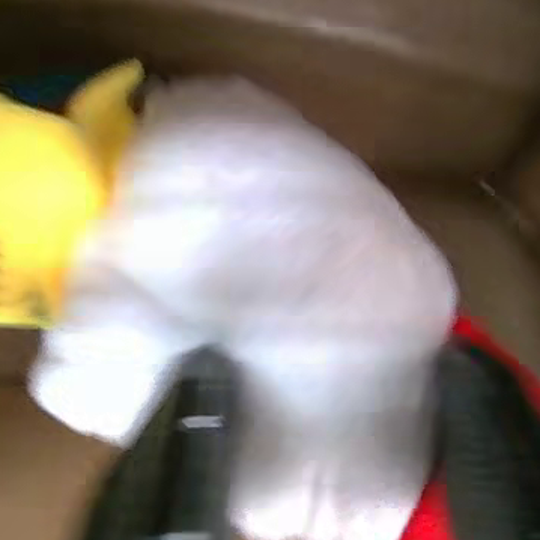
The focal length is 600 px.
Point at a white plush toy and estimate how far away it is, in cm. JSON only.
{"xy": [250, 239], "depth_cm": 9.5}
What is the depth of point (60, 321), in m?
0.103
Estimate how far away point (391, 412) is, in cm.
9.4
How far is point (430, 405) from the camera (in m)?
0.097
